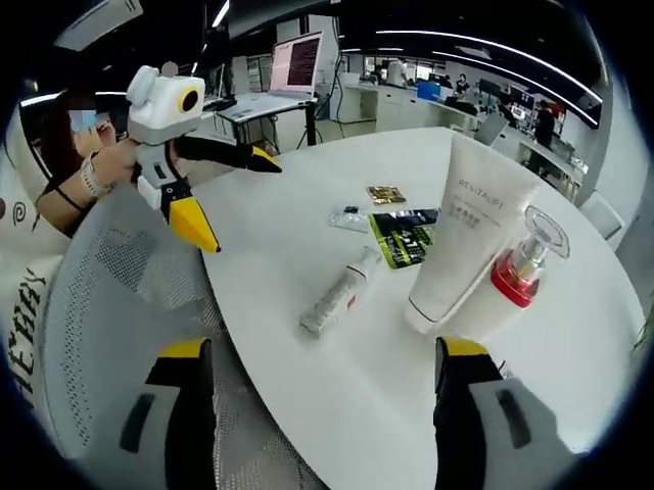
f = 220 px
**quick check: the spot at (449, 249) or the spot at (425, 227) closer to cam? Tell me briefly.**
Going with the spot at (449, 249).

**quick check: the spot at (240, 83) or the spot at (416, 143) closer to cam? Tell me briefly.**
Going with the spot at (416, 143).

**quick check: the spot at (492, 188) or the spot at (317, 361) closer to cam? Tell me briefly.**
Going with the spot at (492, 188).

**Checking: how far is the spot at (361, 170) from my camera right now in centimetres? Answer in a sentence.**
The camera is 46.0 centimeters from the spot at (361, 170).

